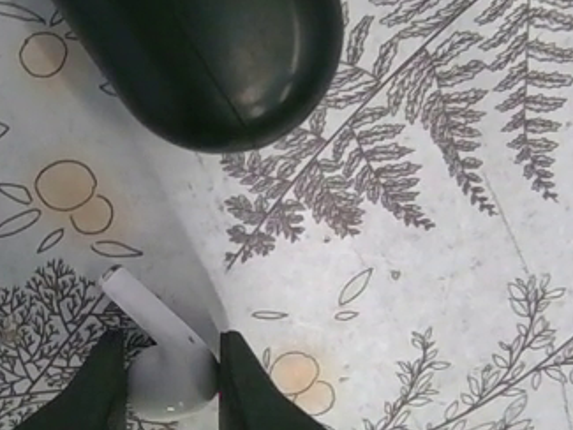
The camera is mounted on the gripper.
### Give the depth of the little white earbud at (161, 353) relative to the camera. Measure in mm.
143 mm.

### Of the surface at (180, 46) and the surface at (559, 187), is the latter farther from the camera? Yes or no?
Yes.

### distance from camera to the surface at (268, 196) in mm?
147 mm.

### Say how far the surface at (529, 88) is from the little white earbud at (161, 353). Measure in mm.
86 mm.

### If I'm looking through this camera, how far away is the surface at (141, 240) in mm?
144 mm.

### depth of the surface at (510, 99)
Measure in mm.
151 mm.

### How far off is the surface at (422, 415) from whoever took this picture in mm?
165 mm.

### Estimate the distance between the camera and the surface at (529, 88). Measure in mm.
151 mm.

